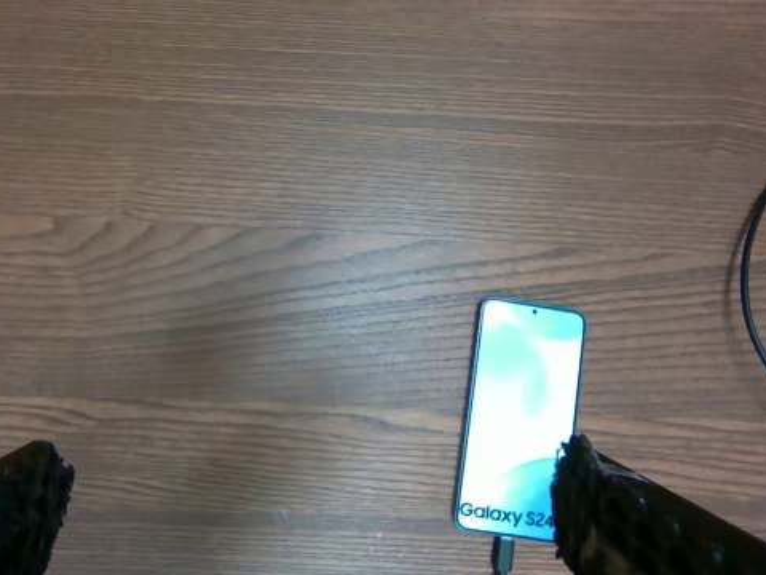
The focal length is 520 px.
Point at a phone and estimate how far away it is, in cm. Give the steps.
Location: (530, 337)
Endpoints: (505, 536), (535, 306)
Size in pixels = √((535 − 505)² + (536 − 306)²) = 232 px
True size ≈ 15.6 cm
Depth = focal length × true size ÷ size in pixels = 520 × 15.6 ÷ 232 = 35.0 cm
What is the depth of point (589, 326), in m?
0.372
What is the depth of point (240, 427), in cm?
35.1
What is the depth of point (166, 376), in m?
0.351
